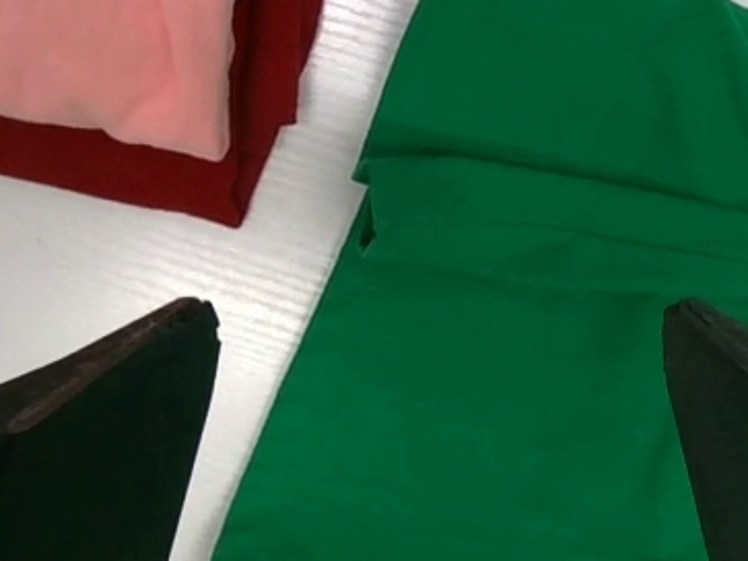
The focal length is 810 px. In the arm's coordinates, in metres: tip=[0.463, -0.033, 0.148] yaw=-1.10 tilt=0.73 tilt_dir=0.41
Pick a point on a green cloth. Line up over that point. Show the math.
Green cloth: at (600, 145)
Going straight down, the gripper lands at: (432, 215)
Gap right in the picture ≈ 0.057 m
Gap up in the picture ≈ 0.022 m
Picture right, in the arm's axes = (cos(yaw), sin(yaw)) = (cos(-1.10), sin(-1.10)) = (0.454, -0.891)
Picture up, in the arm's axes = (-sin(yaw), cos(yaw)) = (0.891, 0.454)
Move = gap right × picture right + gap up × picture up = 0.057 × (0.454, -0.891) + 0.022 × (0.891, 0.454) = (0.045, -0.041) m
New position = tip + move = (0.463, -0.033) + (0.045, -0.041) = (0.508, -0.074) m
Distance to move = √(0.045² + (-0.041)²) = 0.061 m
Lined up to begin with (within 0.02 m)? 0.061 ≥ 0.02, so no
